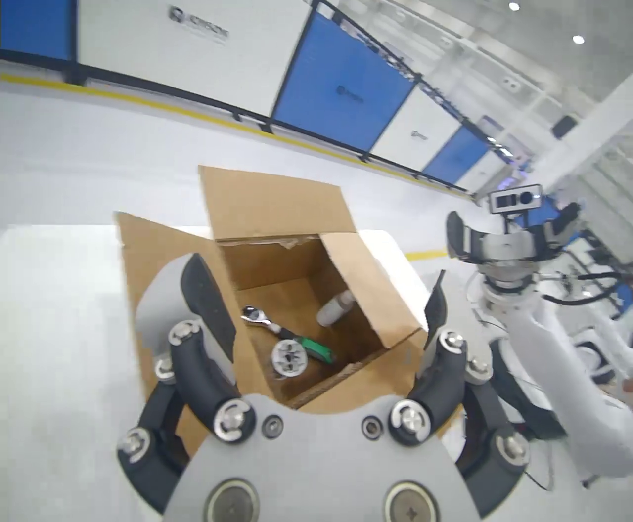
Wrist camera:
<question>From where the camera stands, is the small white bottle at [336, 309] or the point at [573, 128] closer?</question>
<answer>The small white bottle at [336, 309]</answer>
<question>how far is the point at [100, 451] from the small white bottle at [336, 309] in real life</question>
<answer>15.0 inches</answer>
<question>How far does the point at [500, 258] lie from the point of view of this shot?</question>
<answer>11.4 inches</answer>
